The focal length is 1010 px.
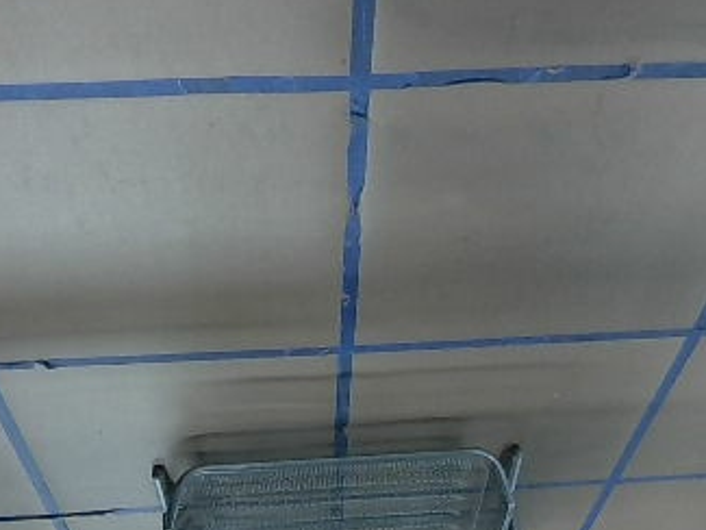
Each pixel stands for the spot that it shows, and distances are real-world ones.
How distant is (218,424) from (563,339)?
258 mm

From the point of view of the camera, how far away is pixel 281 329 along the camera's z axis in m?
0.647

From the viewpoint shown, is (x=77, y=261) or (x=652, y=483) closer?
(x=77, y=261)

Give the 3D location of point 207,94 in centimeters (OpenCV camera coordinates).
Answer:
(-6.9, -8.1, 48.0)

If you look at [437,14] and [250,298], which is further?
[250,298]

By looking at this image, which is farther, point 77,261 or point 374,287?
point 374,287

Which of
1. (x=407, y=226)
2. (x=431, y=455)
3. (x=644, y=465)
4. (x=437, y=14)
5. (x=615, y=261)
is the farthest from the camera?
(x=644, y=465)

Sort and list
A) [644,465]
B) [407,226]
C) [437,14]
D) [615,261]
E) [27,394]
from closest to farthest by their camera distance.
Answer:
[437,14], [407,226], [615,261], [27,394], [644,465]

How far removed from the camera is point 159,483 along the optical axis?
793 mm

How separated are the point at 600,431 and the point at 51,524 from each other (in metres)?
0.471

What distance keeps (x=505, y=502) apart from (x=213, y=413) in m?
0.252

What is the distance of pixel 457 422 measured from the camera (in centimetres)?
76.9

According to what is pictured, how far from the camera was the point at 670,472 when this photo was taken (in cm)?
87.5

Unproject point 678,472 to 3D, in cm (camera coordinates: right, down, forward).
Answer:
(28.3, 18.0, 87.7)

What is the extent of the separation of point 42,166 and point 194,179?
0.077 meters

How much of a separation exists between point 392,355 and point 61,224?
244mm

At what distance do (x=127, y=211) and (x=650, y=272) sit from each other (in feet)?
1.050

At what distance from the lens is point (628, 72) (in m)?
0.491

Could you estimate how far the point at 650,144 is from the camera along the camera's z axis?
534 millimetres

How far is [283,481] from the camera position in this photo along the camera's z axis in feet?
2.574

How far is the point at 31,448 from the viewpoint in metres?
0.747

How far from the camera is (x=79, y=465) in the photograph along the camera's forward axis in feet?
2.545

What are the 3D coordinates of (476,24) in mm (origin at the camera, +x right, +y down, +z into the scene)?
(56, -108, 459)
